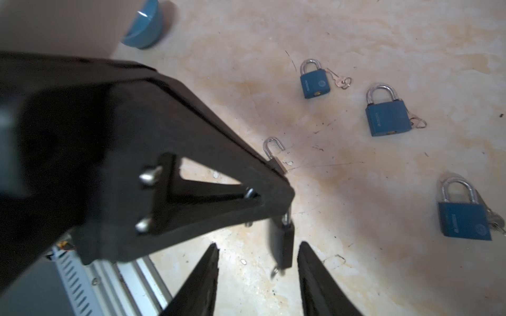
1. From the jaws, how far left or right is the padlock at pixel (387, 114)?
Right: 6.9 inches
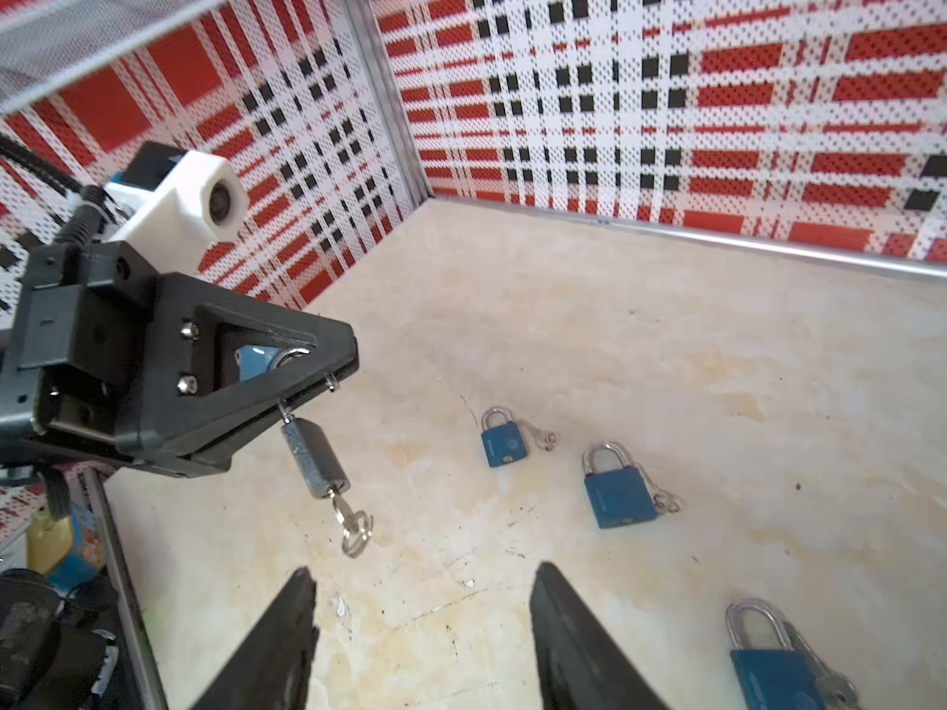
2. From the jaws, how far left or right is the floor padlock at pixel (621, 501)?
Right: 6.5 inches
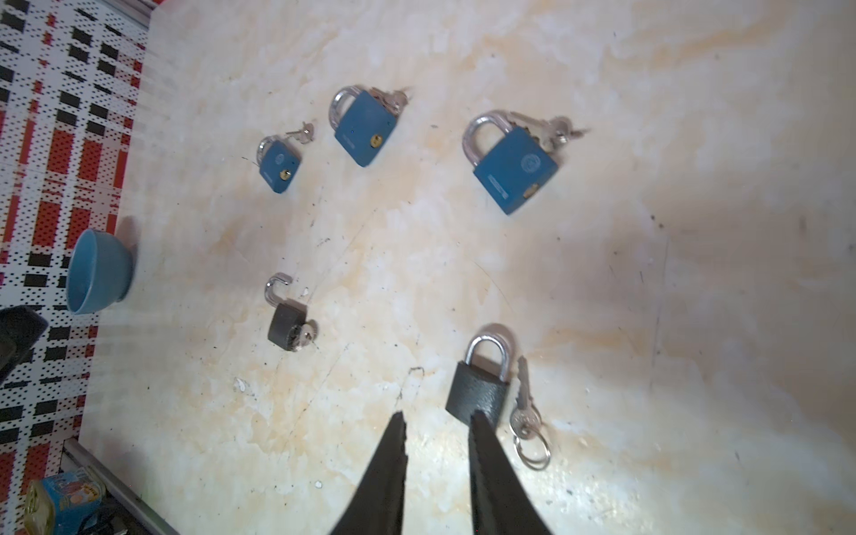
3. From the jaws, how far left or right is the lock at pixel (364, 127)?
Left: 2.0 inches
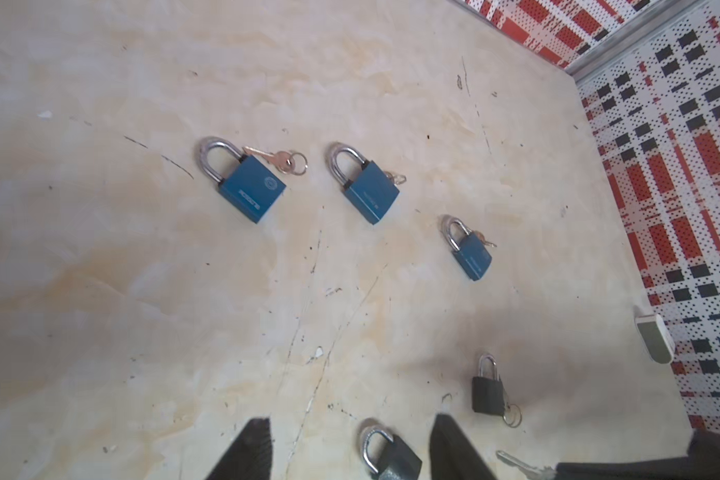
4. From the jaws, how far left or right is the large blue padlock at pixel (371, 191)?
Right: 0.9 inches
